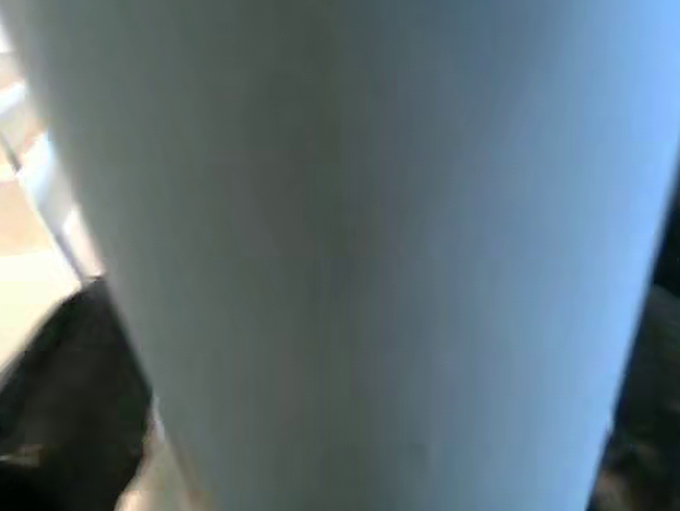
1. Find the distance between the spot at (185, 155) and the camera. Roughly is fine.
approx. 47 millimetres
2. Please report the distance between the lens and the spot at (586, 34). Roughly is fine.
approx. 44 millimetres
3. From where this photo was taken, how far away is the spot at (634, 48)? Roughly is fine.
approx. 48 millimetres
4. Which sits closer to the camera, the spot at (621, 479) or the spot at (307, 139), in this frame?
the spot at (307, 139)
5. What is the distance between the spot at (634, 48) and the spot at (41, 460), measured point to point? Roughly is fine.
approx. 66 millimetres
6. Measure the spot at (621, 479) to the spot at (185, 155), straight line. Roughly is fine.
approx. 57 millimetres
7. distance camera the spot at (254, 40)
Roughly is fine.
approx. 40 millimetres
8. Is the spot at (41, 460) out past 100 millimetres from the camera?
nope
